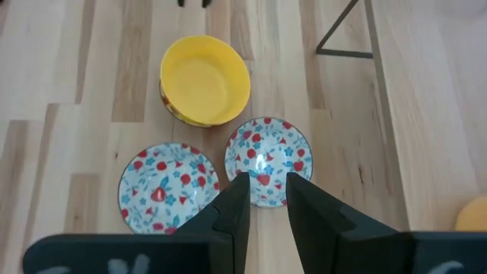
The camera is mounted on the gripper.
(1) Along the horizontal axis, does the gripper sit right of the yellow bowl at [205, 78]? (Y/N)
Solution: Y.
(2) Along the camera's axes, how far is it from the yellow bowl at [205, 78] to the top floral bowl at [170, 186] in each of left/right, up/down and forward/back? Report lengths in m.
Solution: 0.047 m left, 0.152 m down and 0.015 m back.
